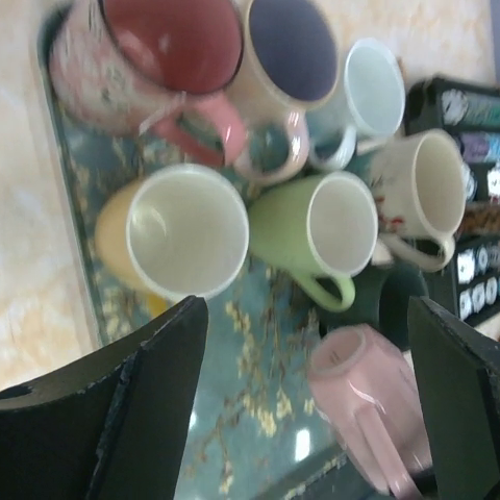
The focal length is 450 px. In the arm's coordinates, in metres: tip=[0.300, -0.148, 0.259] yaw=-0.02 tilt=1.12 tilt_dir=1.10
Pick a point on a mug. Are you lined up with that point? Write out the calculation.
Mug: at (330, 229)
Where the gripper would land if lowered vertically: (87, 295)
Gap right in the image ≈ 0.185 m
Gap up in the image ≈ 0.057 m
Image right, in the arm's axes = (cos(yaw), sin(yaw)) = (cos(-0.02), sin(-0.02)) = (1.000, -0.020)
Image up, in the arm's axes = (-sin(yaw), cos(yaw)) = (0.020, 1.000)
Move = gap right * image right + gap up * image up = 0.185 * (1.000, -0.020) + 0.057 * (0.020, 1.000) = (0.186, 0.053) m
Goal = tip + move = (0.300, -0.148) + (0.186, 0.053) = (0.486, -0.095) m
Length of the move = sqrt(0.186^2 + 0.053^2) = 0.193 m
Lined up (within 0.02 m)? 0.193 >= 0.02, so no
